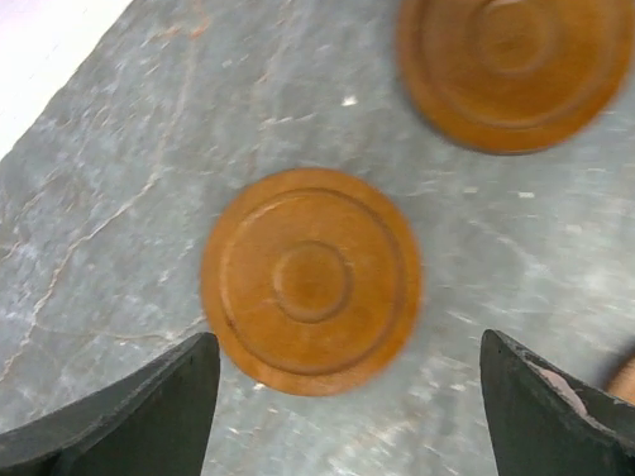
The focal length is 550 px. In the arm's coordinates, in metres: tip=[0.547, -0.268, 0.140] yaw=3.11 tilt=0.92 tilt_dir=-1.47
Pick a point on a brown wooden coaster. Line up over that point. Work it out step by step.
Brown wooden coaster: at (310, 275)
Spot straight below the gripper: (388, 321)
Error right in the image ≈ -0.038 m
Error up in the image ≈ 0.023 m
Image right, in the arm's axes = (cos(yaw), sin(yaw)) = (cos(3.11), sin(3.11)) = (-1.000, 0.032)
Image up, in the arm's axes = (-sin(yaw), cos(yaw)) = (-0.032, -1.000)
Move = error right × image right + error up × image up = -0.038 × (-1.000, 0.032) + 0.023 × (-0.032, -1.000) = (0.037, -0.024) m
Target = tip + move = (0.547, -0.268) + (0.037, -0.024) = (0.584, -0.292) m
Distance to move = √(0.037² + (-0.024)²) = 0.044 m
Lined up already (within 0.02 m)? 0.044 ≥ 0.02, so no
